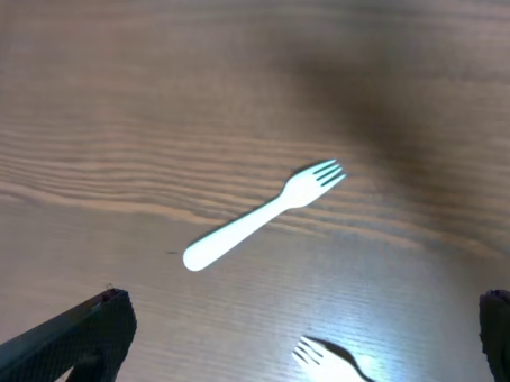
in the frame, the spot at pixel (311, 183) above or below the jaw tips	above
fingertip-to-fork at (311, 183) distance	9 in
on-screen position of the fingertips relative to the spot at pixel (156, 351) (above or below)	above
